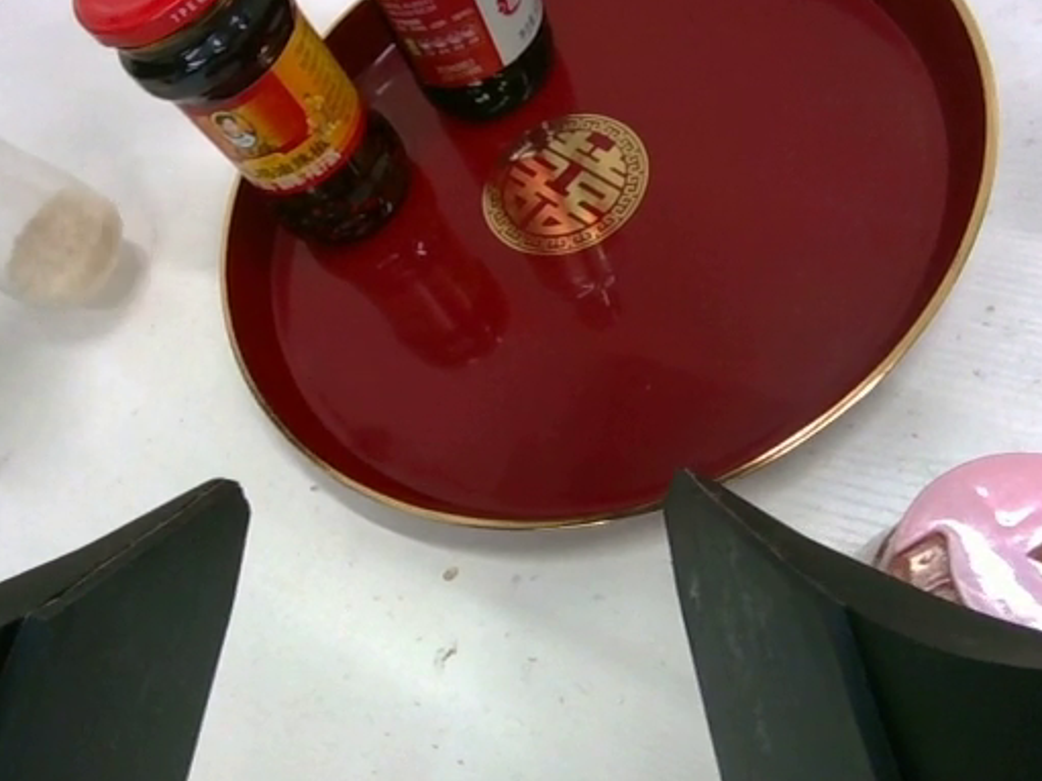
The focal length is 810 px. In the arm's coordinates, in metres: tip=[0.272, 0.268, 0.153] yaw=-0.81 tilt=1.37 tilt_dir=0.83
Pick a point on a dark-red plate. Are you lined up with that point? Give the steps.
Dark-red plate: pixel (769, 90)
Where the gripper would land if lowered vertically: (612, 624)
Offset right in the image ≈ 0.084 m
Offset up in the image ≈ 0.195 m
Image right, in the arm's axes = (cos(yaw), sin(yaw)) = (cos(-0.81), sin(-0.81)) = (0.689, -0.724)
Image up, in the arm's axes = (-sin(yaw), cos(yaw)) = (0.724, 0.689)
Move = offset right × image right + offset up × image up = 0.084 × (0.689, -0.724) + 0.195 × (0.724, 0.689) = (0.199, 0.074) m
Target = tip + move = (0.272, 0.268) + (0.199, 0.074) = (0.471, 0.342) m
Length of the move = √(0.199² + 0.074²) = 0.212 m
Lined up (within 0.02 m)? 0.212 ≥ 0.02, so no
